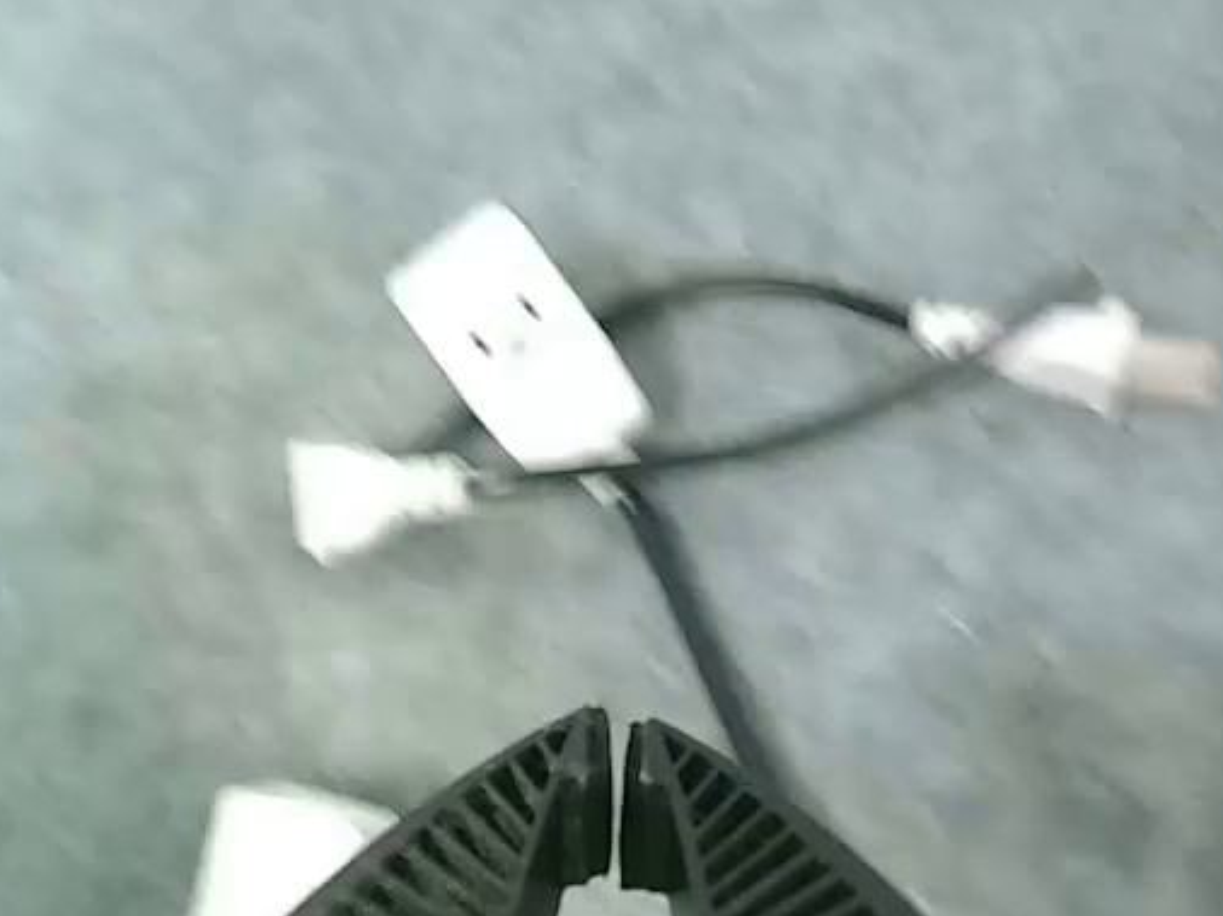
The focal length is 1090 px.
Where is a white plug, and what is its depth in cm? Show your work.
Position in the image: (482, 296)
Endpoints: (460, 396), (584, 307)
Size in the image = sqrt((584 - 460)^2 + (396 - 307)^2) = 153 px
Physical size ≈ 3.0 cm
Depth = focal length * physical size / size in the image = 1090 * 3.0 / 153 = 21.4 cm
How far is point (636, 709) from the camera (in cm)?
21.3
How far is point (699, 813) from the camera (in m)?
0.116
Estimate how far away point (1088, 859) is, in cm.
18.8
